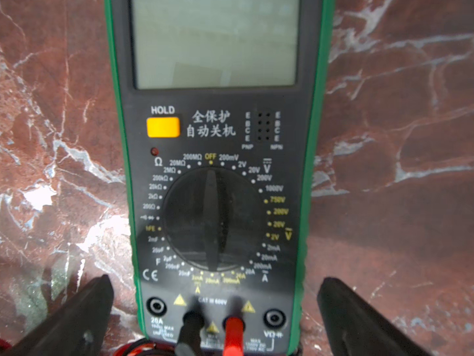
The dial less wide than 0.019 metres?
No
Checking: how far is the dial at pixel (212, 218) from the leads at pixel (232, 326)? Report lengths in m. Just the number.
0.048
